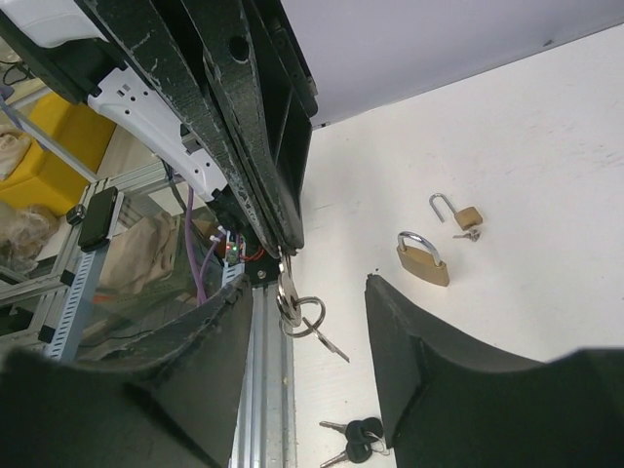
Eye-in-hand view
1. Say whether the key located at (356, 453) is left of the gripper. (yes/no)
No.
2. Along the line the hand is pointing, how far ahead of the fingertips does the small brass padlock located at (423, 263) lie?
Roughly 19.4cm ahead of the tips.
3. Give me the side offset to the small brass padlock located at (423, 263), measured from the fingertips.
That's 13.9cm to the right.
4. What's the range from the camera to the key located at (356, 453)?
About 41.8cm from the camera.
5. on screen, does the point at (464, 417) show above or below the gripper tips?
In the photo, the point at (464, 417) is below the gripper tips.
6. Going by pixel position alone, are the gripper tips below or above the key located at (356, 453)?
The gripper tips appear above the key located at (356, 453) in the picture.
